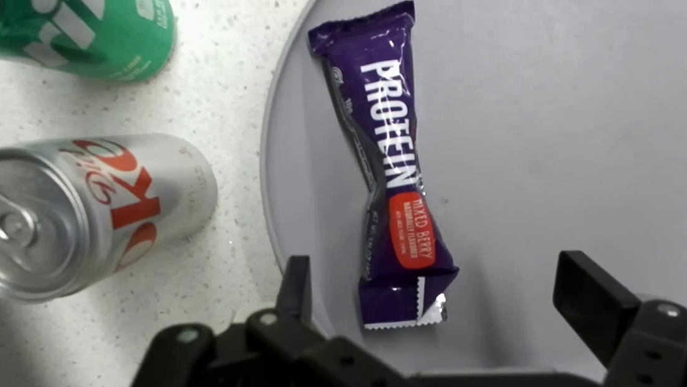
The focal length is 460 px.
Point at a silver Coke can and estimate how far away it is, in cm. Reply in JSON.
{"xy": [150, 187], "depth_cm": 18.3}
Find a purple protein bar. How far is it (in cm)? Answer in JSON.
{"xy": [390, 137], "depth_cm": 19.9}
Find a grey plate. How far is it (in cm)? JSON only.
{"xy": [569, 156], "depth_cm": 21.8}
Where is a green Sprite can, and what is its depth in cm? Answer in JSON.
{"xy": [125, 37], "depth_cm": 19.5}
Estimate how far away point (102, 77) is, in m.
0.213
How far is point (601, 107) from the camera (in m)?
0.212
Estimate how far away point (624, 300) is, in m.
0.121
